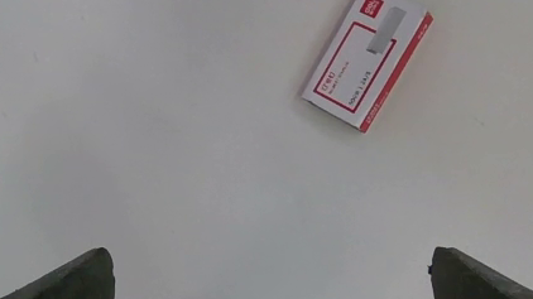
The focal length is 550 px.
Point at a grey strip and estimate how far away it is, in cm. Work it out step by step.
Location: (395, 14)
Endpoints: (373, 53), (400, 8)
Size in the image = √((400 - 373)² + (53 - 8)²) = 52 px
True size ≈ 2.7 cm
Distance from the camera = focal length × true size / size in the image = 550 × 2.7 / 52 = 28.6 cm
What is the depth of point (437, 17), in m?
0.280
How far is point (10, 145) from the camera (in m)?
0.384
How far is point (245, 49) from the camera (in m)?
0.320
